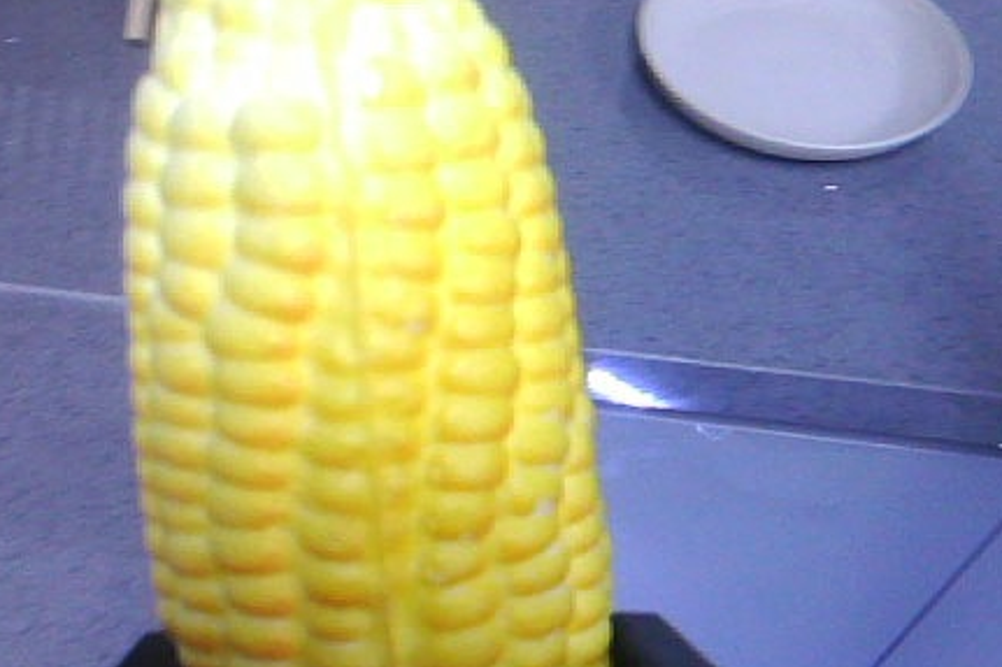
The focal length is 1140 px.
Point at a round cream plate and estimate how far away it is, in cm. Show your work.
Pixel: (805, 54)
Edge pixels: (635, 37), (973, 74)
Apparent size = sqrt((973 - 635)^2 + (74 - 37)^2) = 340 px
Physical size: about 21.4 cm
Distance from the camera = focal length * physical size / apparent size = 1140 * 21.4 / 340 = 71.8 cm
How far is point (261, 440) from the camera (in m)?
0.093
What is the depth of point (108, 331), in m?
0.582
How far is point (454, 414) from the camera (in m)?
0.093
